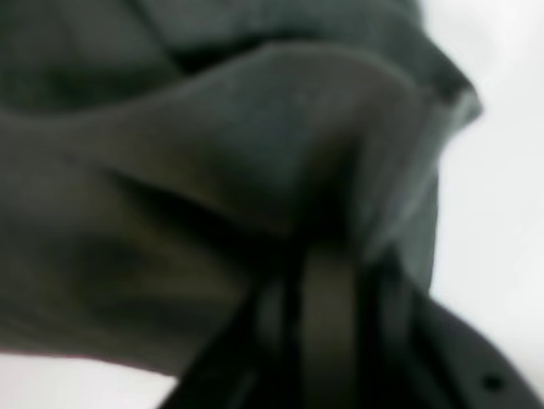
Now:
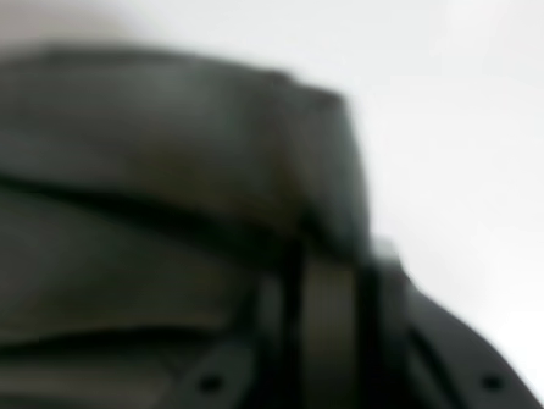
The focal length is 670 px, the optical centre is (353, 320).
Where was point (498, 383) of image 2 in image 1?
on the gripper
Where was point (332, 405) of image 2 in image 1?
on the gripper
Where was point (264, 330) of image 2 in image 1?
on the gripper
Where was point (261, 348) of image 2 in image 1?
on the gripper
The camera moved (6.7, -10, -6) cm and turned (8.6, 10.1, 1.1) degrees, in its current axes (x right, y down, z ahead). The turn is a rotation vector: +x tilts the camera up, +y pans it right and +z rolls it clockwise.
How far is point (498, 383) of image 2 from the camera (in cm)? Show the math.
Match in image 1: it moves with the camera, so can't triangulate
Estimated depth ≈ 8.5 cm
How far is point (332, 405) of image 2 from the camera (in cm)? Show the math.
Match in image 1: it moves with the camera, so can't triangulate
Estimated depth ≈ 9.5 cm
